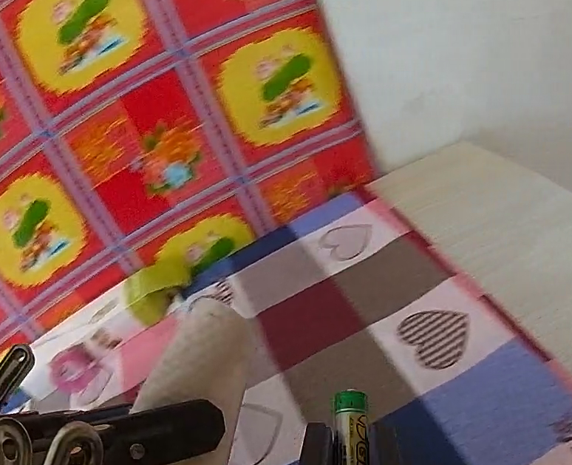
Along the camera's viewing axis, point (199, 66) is 15.5 in out.
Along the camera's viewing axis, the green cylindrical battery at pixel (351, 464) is 4.1 in out.
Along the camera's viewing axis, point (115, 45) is 14.4 in out.
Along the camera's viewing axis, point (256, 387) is 12.6 in out.
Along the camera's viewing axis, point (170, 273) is 18.0 in out.
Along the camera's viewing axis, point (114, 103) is 15.3 in out.
